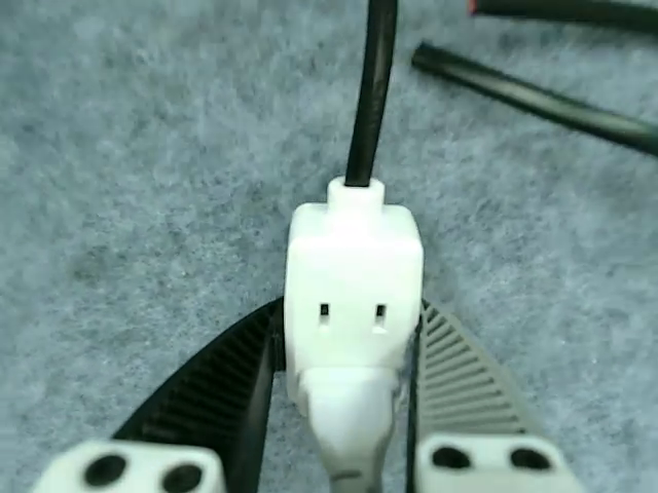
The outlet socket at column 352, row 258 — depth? Estimated at 10.0 centimeters.
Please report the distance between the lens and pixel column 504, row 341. I'd estimate 13.6 centimeters.
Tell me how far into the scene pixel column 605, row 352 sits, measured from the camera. Depth: 13.8 centimeters.
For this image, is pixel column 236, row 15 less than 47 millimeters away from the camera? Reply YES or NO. NO.
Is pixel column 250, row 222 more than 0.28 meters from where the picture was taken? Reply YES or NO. NO.
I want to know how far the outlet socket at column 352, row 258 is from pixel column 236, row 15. Roughly 5.7 centimeters in a straight line.
